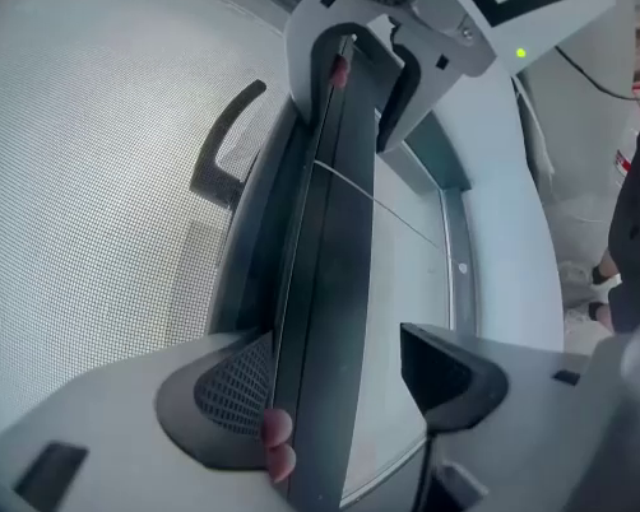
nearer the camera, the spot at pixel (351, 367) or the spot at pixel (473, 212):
spot at pixel (351, 367)
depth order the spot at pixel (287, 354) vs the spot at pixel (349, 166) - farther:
spot at pixel (349, 166)
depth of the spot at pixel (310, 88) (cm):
10.8
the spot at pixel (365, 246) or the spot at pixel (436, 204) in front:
spot at pixel (365, 246)
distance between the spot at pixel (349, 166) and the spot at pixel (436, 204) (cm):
68.1
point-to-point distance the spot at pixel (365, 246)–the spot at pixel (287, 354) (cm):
8.7
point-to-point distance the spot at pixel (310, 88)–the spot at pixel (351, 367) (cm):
19.8
